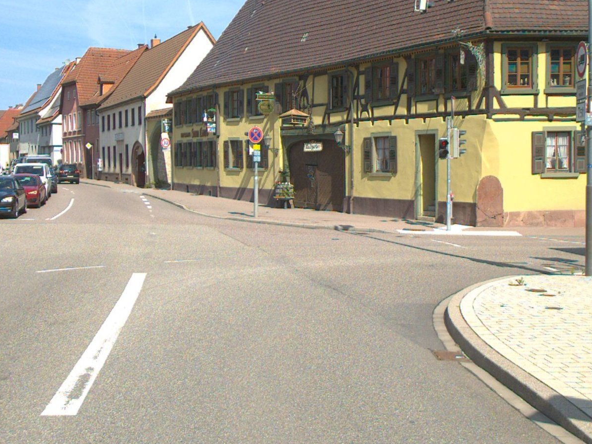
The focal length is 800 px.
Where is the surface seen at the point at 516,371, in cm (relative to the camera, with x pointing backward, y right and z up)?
(-671, 180, -117)

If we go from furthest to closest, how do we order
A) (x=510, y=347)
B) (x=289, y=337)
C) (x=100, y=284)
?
(x=100, y=284) > (x=289, y=337) > (x=510, y=347)

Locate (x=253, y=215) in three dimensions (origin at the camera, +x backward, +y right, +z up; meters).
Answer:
(-34.32, -1.85, 0.29)

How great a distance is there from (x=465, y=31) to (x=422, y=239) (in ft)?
29.6

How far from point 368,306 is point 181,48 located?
50.4 metres

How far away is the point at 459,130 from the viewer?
29.2 metres

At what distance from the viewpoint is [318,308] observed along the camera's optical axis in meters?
10.6

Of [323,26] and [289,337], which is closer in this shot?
[289,337]

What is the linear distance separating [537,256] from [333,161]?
17.8 m

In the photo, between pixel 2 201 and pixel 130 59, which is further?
pixel 130 59

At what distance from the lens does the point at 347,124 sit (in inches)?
1343

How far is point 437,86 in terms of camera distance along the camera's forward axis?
2979 cm

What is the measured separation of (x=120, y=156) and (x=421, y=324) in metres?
57.7

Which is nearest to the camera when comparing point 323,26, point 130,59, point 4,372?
point 4,372

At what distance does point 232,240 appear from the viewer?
21.9m

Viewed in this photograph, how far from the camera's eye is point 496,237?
1010 inches

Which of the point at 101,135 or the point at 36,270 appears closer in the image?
the point at 36,270

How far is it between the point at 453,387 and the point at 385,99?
26.4 metres

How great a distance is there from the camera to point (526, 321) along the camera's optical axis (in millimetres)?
9045

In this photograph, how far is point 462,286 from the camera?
1235 centimetres

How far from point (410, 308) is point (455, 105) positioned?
19433 millimetres

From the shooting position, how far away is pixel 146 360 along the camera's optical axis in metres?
7.23

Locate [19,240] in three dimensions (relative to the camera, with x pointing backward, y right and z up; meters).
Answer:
(-21.14, -7.45, -0.48)
